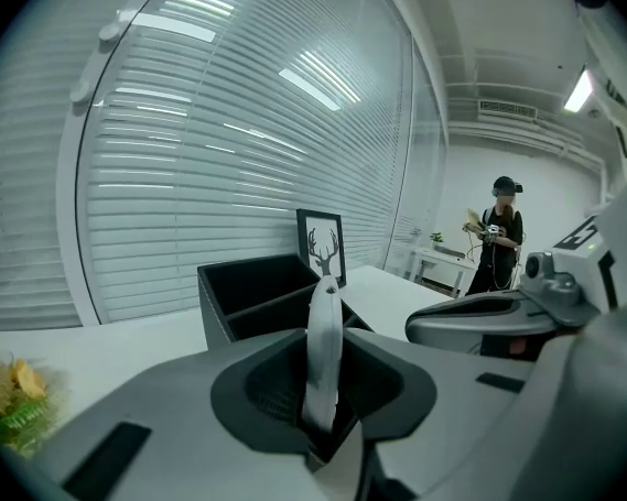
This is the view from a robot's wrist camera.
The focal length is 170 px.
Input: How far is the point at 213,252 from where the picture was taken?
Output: Roughly 28.7 cm.
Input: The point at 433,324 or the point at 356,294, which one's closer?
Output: The point at 433,324.
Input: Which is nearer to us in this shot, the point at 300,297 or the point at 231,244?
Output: The point at 300,297.
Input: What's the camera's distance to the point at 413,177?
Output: Roughly 95.0 cm.
